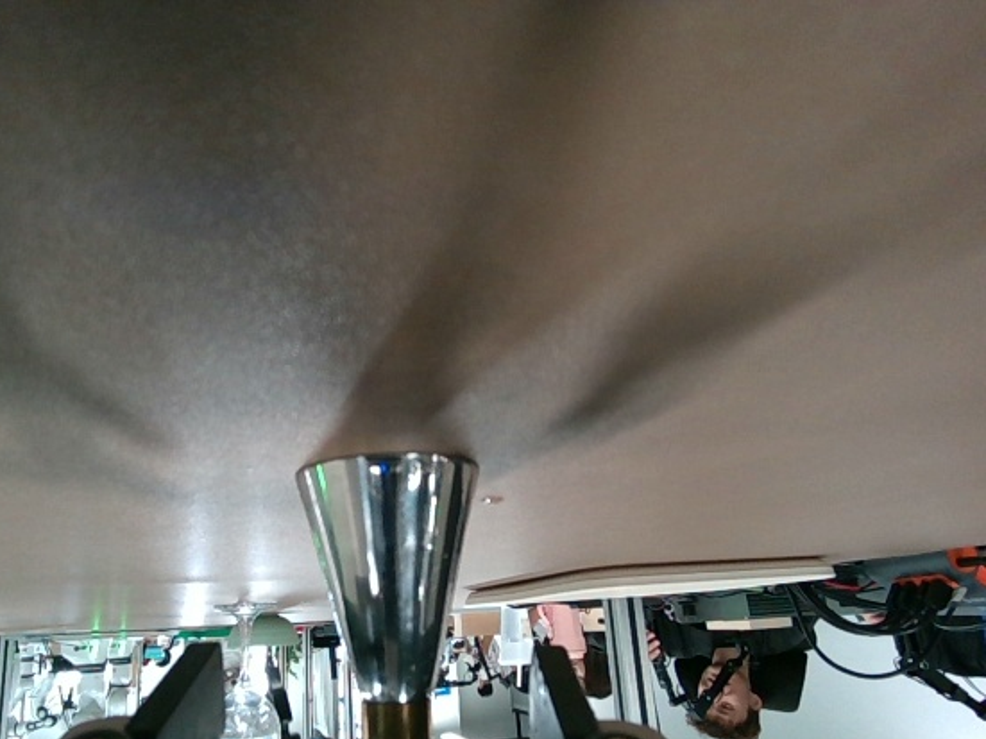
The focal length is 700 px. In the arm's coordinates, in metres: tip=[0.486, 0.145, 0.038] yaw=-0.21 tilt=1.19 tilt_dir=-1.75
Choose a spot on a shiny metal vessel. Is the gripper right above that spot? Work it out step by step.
Shiny metal vessel: pixel (385, 553)
Where the gripper would land: (363, 495)
Gap right in the image ~ 0.006 m
Gap up in the image ~ 0.035 m, ignoring height (the point only appears below the landing spot because of the viewpoint)
Image right, in the arm's axes = (cos(yaw), sin(yaw)) = (cos(-0.21), sin(-0.21)) = (0.978, -0.208)
Image up, in the arm's axes = (-sin(yaw), cos(yaw)) = (0.208, 0.978)
Move = gap right * image right + gap up * image up = 0.006 * (0.978, -0.208) + 0.035 * (0.208, 0.978) = (0.013, 0.033) m
Target = tip + move = (0.486, 0.145) + (0.013, 0.033) = (0.499, 0.178) m
Distance to move = sqrt(0.013**2 + 0.033**2) = 0.035 m
Lined up (within 0.02 m)? 0.035 >= 0.02, so no
